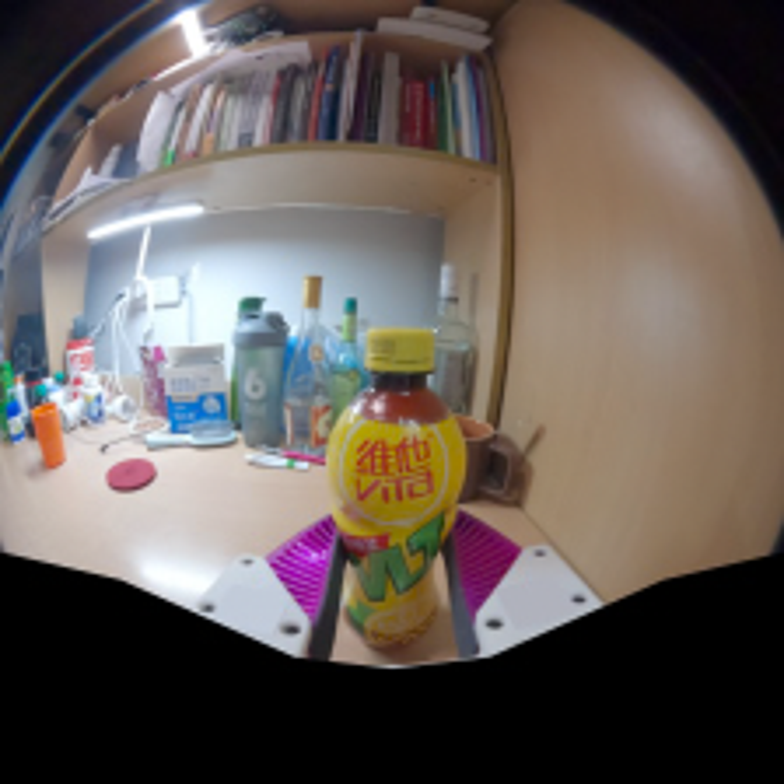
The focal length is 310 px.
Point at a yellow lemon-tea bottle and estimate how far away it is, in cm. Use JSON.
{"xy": [397, 456], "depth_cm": 10.0}
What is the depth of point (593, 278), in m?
0.24
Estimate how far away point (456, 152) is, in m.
0.36
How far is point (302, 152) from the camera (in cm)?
30.6
